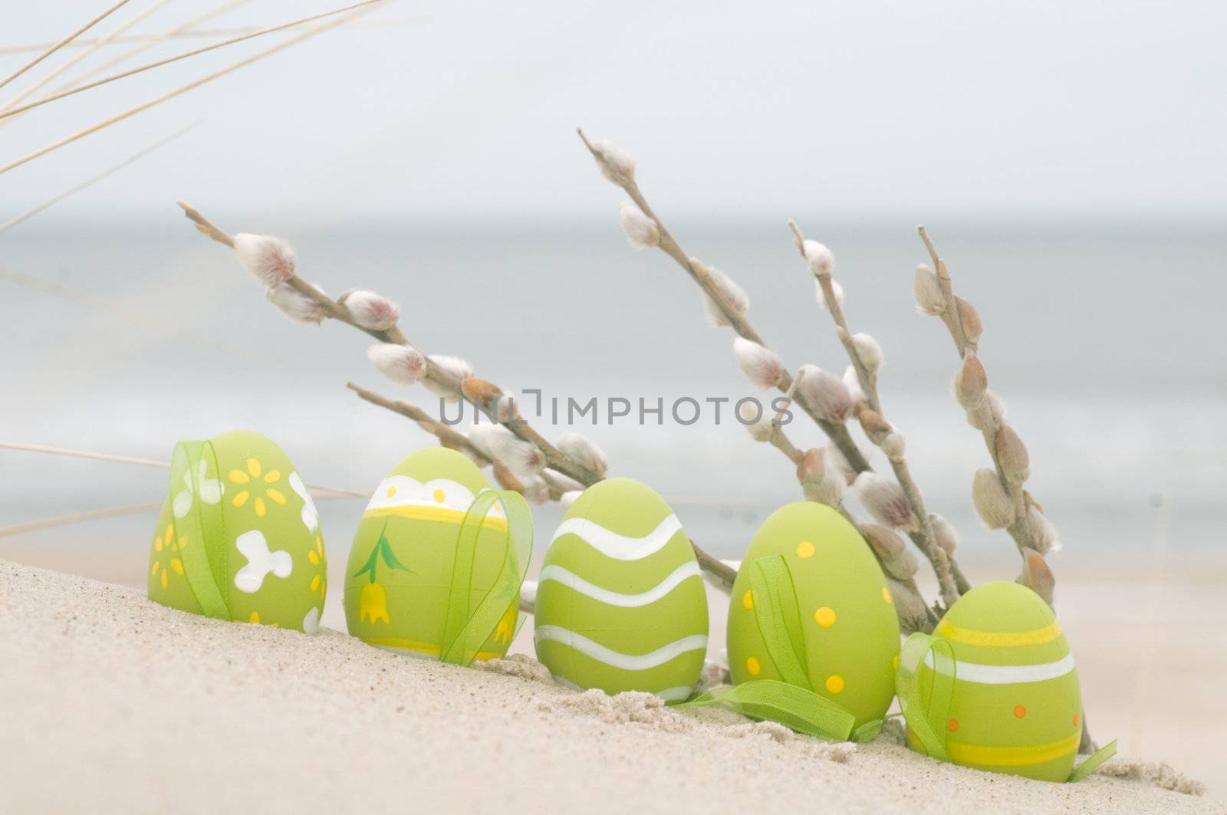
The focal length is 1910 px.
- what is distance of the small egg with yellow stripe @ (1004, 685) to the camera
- 51.0 cm.
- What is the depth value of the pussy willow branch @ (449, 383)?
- 53.8 cm.
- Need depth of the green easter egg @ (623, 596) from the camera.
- 51.5 cm.
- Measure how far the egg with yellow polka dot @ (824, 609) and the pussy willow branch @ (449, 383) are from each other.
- 12.2 cm.
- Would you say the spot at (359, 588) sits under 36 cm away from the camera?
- No.
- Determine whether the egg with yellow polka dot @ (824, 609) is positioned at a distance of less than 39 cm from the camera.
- No.
